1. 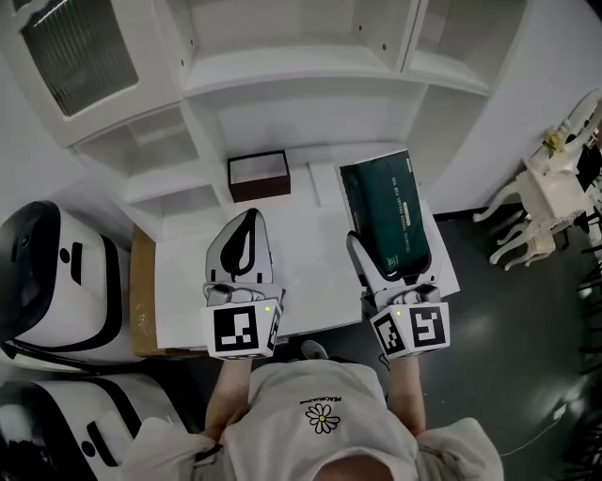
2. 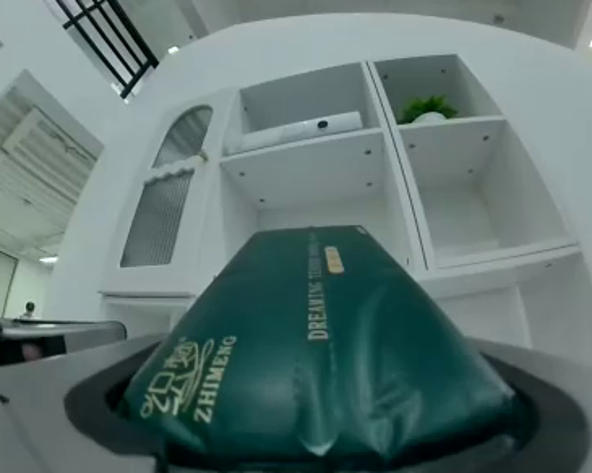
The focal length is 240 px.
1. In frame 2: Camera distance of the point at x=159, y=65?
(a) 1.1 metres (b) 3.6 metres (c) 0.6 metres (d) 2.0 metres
d
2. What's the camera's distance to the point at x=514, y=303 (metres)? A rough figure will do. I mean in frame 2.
0.5 metres
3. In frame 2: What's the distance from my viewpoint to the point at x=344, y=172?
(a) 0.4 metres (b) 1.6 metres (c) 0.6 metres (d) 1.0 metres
c
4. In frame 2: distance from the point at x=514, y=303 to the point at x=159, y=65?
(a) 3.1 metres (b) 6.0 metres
a
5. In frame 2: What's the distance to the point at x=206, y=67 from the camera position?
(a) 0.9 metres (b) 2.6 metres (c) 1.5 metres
c
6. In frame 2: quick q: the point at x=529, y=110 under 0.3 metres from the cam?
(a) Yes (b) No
b
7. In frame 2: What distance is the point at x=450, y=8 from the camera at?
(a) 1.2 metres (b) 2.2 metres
b
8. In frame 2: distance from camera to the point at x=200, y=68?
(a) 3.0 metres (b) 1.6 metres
b
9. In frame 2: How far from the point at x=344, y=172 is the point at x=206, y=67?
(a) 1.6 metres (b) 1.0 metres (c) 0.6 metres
a
